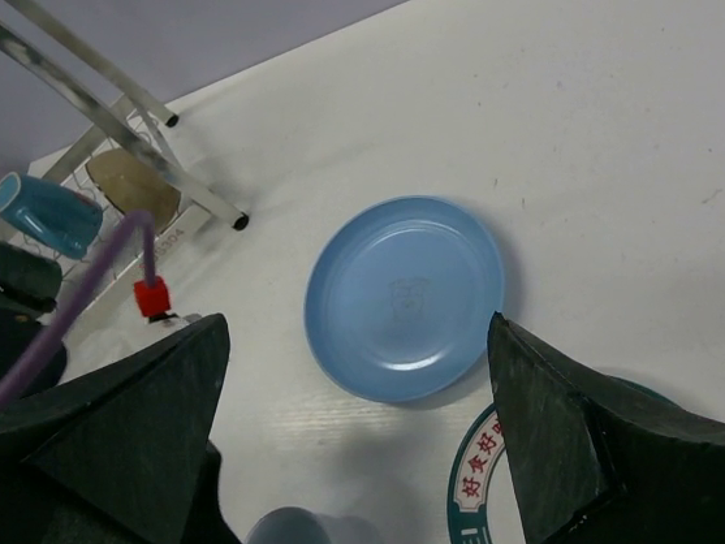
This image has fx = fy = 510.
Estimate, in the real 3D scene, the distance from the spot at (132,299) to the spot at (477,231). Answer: 0.465 metres
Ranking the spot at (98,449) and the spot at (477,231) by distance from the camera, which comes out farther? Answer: the spot at (477,231)
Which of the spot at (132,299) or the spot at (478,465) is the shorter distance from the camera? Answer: the spot at (478,465)
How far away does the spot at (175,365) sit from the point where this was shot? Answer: 0.112 metres
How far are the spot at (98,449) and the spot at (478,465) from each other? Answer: 0.368 metres
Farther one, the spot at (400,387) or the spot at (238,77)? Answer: the spot at (238,77)
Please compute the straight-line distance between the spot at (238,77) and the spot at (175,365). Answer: 0.716 metres
